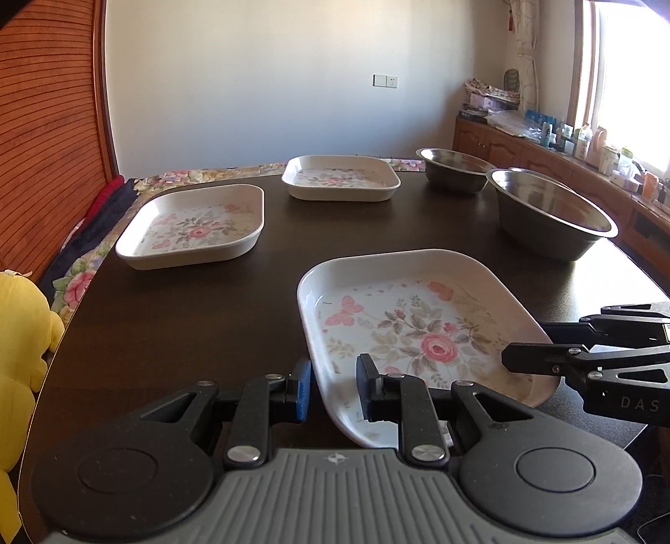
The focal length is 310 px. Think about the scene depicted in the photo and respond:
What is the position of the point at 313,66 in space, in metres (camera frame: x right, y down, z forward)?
(-0.159, -1.410, 1.584)

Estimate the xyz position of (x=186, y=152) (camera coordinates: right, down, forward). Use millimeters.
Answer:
(-1009, -915, 1737)

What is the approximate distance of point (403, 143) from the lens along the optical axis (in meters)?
2.01

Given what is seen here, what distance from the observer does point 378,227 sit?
12.00 inches

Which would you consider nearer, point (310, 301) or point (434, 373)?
point (434, 373)

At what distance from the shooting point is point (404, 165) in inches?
51.91

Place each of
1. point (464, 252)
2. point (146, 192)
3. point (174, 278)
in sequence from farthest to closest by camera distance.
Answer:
point (146, 192)
point (464, 252)
point (174, 278)

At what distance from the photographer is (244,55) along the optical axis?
1443 mm

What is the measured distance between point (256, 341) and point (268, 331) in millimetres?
11

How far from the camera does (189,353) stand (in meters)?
0.17

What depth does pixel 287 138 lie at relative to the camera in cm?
185.4

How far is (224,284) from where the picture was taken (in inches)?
8.93

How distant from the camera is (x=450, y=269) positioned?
0.701ft

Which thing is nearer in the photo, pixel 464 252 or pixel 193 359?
pixel 193 359

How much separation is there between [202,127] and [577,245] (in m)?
2.07

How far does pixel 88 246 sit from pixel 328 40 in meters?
1.79

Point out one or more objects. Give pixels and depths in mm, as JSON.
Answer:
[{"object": "steel bowl", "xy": [552, 217], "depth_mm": 229}, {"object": "floral plate", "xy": [418, 335], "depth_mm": 180}]

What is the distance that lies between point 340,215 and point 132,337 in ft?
0.76
